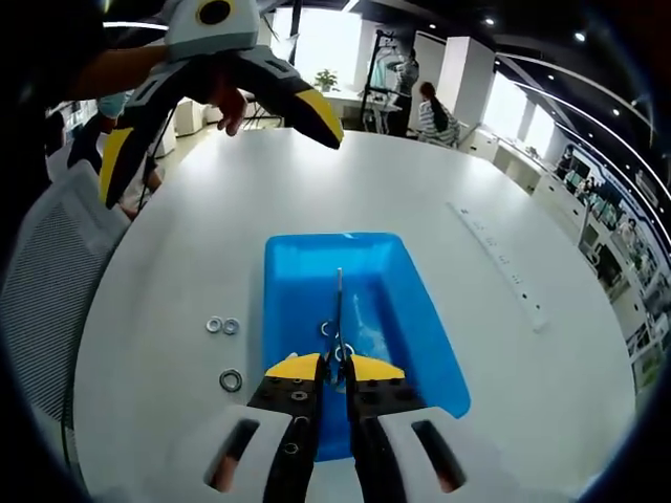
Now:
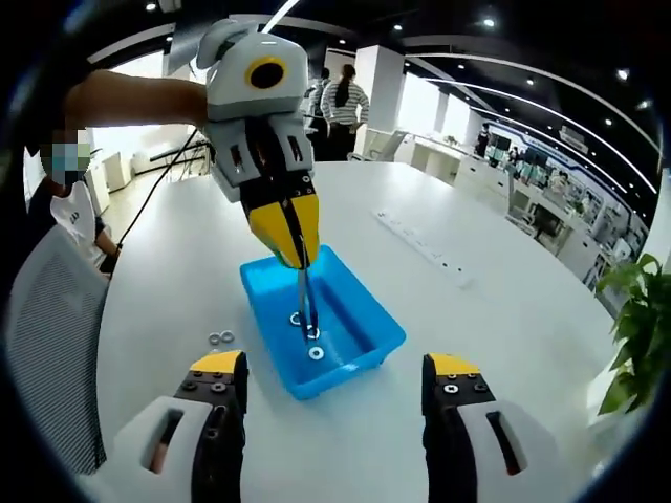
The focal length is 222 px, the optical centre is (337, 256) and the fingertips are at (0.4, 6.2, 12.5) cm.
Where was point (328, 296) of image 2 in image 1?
[381, 304]
